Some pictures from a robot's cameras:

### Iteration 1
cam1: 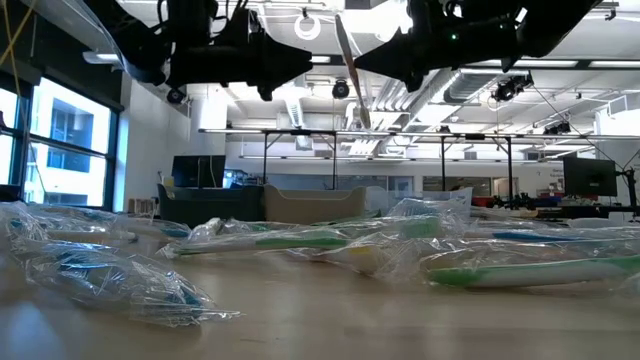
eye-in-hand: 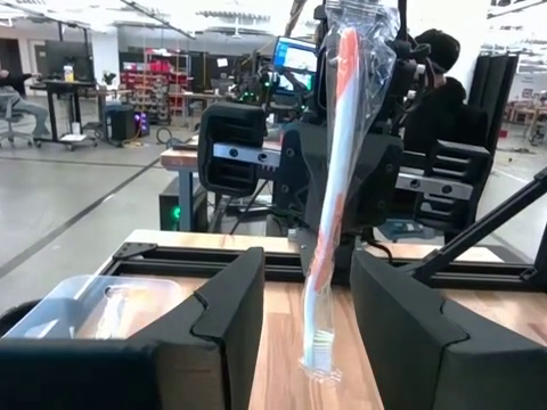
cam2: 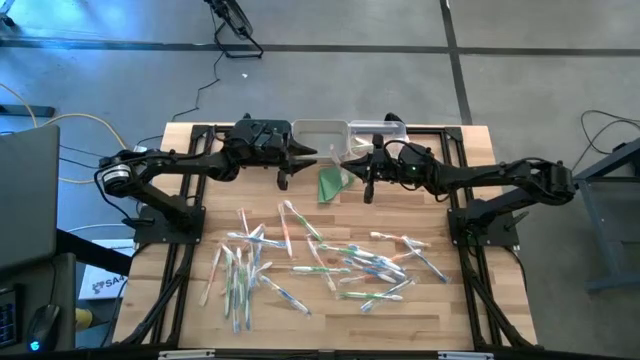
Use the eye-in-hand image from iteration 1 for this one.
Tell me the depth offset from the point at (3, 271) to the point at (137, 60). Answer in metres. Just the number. 3.07

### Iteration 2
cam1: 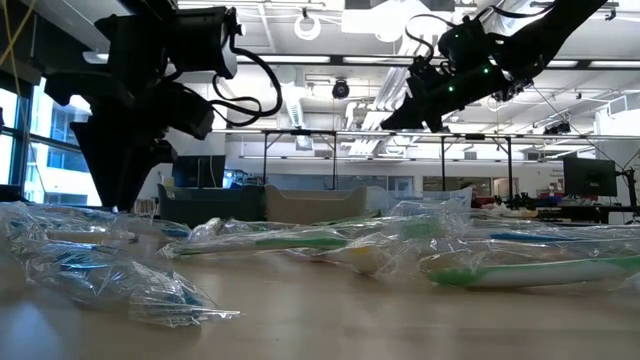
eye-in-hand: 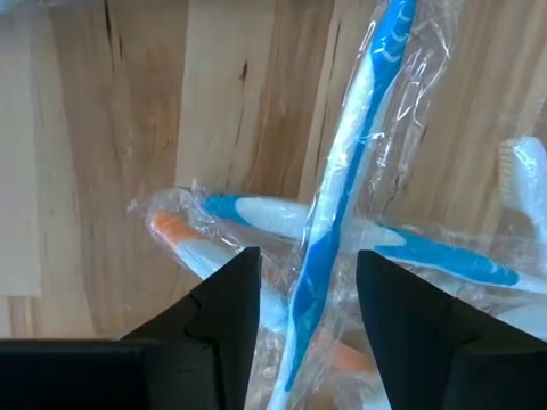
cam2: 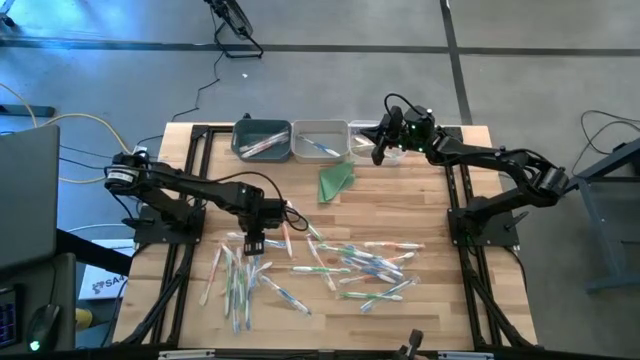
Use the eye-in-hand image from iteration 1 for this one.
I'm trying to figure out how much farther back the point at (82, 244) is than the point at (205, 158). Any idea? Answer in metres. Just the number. 2.50
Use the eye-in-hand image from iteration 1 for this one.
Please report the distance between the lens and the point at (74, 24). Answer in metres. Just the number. 5.12
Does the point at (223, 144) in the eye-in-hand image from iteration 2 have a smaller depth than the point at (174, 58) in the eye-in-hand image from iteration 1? yes
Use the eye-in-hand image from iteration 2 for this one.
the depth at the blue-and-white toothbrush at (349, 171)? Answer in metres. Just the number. 0.11
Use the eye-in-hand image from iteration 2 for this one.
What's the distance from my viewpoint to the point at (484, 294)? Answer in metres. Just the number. 0.14
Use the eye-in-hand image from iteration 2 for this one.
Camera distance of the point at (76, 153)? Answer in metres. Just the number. 0.12
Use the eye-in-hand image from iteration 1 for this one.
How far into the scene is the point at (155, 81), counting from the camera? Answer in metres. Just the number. 5.43
